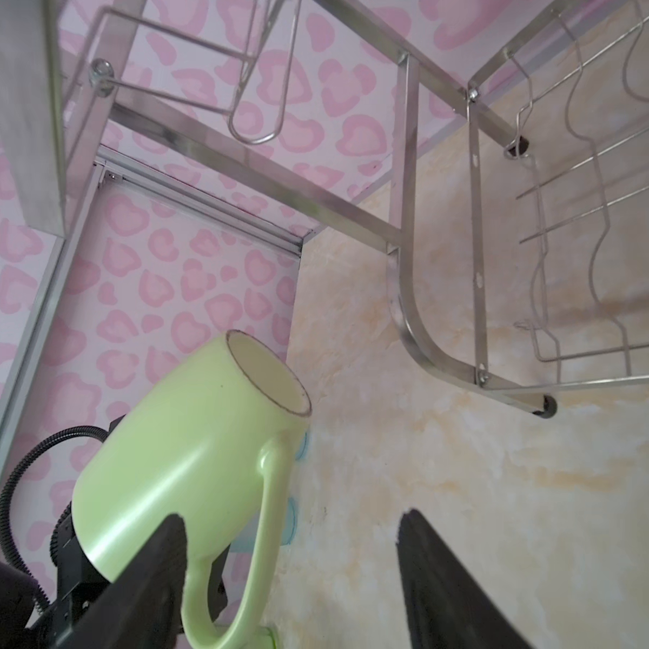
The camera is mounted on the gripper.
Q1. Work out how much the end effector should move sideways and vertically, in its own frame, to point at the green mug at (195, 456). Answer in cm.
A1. 3.6 centimeters left; 2.3 centimeters down

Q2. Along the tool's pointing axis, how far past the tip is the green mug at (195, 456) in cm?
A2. about 4.9 centimeters

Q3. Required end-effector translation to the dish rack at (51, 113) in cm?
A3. 4.9 centimeters left; 9.1 centimeters up; 2.6 centimeters forward

